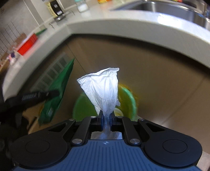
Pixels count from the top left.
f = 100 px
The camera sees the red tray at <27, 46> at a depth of 0.341 m.
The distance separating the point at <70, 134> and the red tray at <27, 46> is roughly 0.527 m.
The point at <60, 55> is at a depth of 0.382 m.
